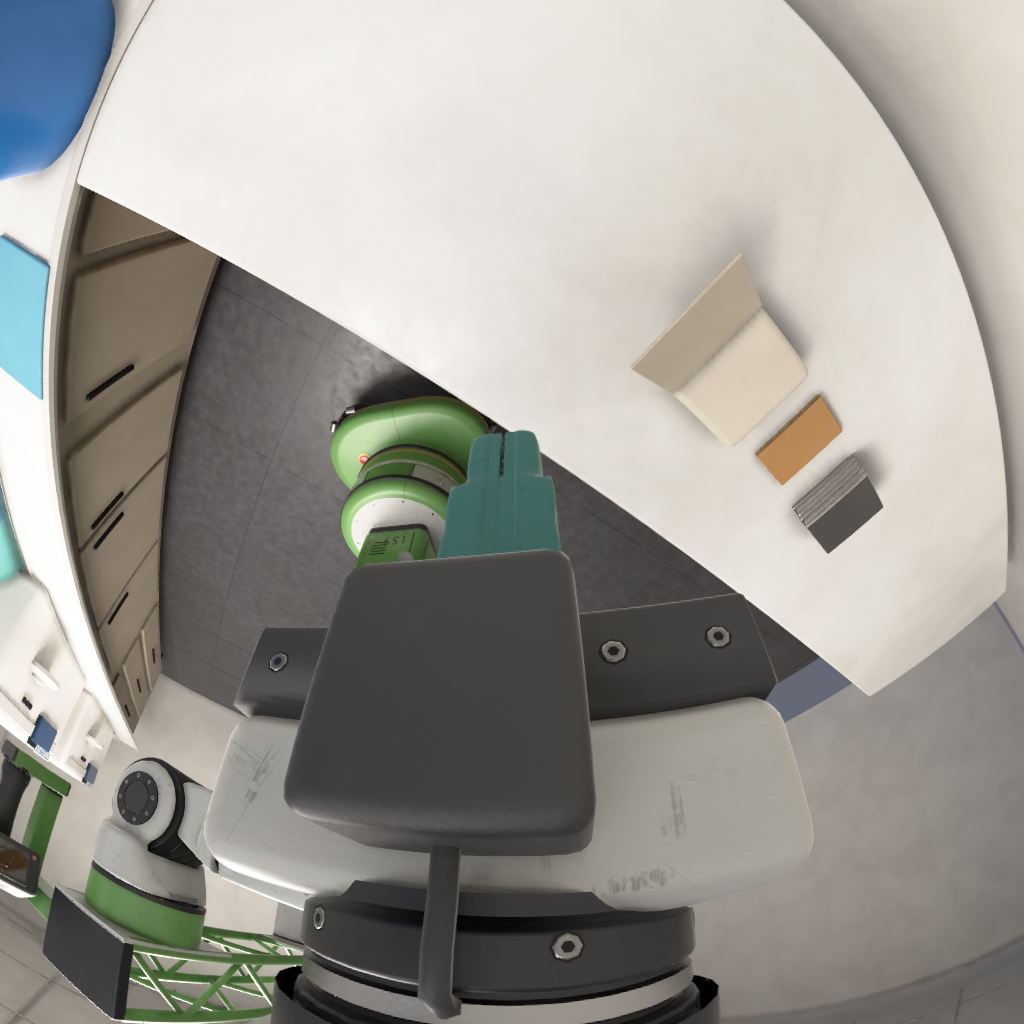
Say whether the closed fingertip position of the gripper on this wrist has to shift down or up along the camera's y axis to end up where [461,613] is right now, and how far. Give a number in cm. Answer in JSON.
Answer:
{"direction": "down", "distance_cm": 2.8}

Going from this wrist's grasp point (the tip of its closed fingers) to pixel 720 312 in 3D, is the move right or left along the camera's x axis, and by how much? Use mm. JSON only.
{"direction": "right", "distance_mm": 214}

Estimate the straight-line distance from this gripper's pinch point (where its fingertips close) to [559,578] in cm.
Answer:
10.8

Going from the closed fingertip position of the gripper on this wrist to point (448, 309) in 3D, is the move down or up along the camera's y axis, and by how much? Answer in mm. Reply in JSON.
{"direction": "up", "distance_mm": 225}

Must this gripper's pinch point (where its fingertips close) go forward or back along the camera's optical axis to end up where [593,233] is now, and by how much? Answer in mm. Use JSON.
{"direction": "forward", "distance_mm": 269}

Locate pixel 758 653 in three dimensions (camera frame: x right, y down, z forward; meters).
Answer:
(0.040, 0.023, 0.061)

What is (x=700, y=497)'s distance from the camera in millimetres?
657

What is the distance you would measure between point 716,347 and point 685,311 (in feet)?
0.391

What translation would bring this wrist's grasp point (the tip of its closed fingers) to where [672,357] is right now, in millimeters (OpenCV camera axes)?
(167, -143, 261)

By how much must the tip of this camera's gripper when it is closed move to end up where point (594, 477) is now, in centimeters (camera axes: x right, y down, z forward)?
(12.1, -3.4, 48.1)

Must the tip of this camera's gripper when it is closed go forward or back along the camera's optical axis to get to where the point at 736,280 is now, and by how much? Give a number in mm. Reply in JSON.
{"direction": "forward", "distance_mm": 192}

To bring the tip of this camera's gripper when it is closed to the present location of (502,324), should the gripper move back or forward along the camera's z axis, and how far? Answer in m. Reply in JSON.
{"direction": "forward", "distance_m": 0.343}

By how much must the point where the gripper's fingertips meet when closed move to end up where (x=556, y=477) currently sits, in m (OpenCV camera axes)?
(0.175, -0.119, 1.570)

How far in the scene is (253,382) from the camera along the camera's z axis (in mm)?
1457

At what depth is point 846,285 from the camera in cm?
42.4

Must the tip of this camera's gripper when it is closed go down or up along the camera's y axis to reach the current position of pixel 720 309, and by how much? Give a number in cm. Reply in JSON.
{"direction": "up", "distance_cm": 18.8}

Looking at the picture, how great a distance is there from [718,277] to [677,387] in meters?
0.166

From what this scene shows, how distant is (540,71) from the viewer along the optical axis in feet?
0.995

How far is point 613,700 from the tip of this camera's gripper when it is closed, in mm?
108

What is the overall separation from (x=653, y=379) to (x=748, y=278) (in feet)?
0.496
